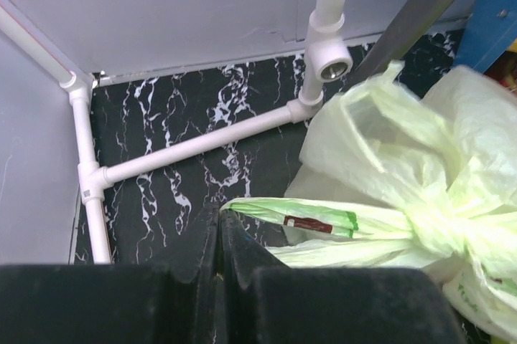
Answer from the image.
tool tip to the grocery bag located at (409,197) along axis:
0.9 centimeters.
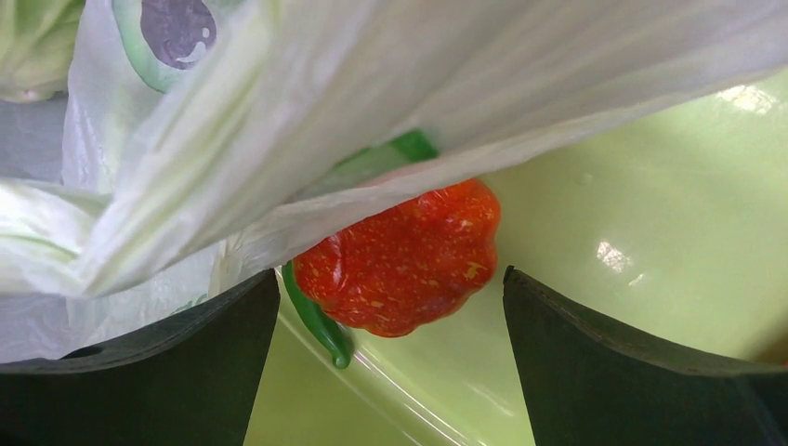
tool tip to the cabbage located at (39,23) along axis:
9.7 centimeters.
